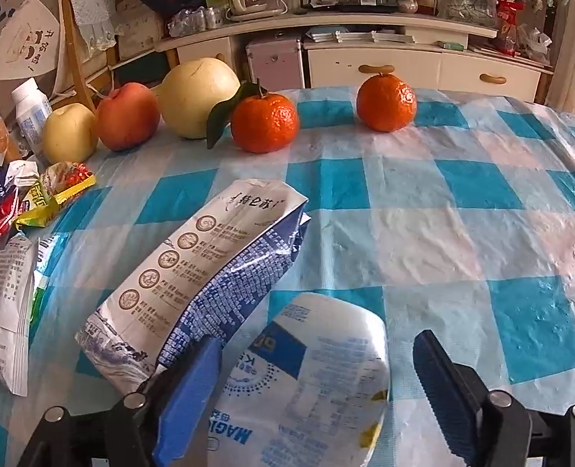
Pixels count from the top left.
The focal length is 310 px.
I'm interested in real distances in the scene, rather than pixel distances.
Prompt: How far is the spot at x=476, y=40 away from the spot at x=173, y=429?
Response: ~61.7 inches

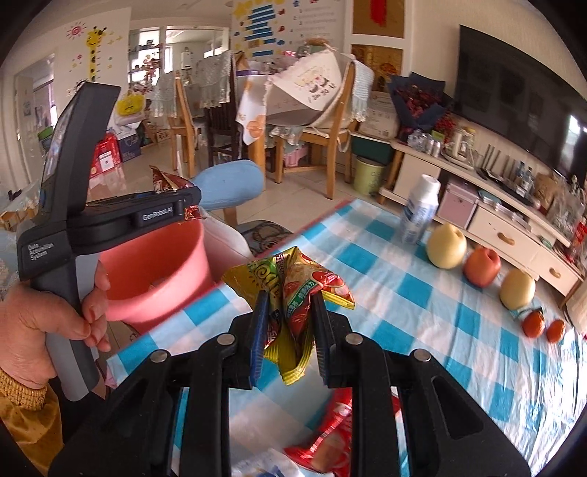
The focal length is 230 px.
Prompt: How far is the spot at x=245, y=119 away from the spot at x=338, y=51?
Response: ~25.6 inches

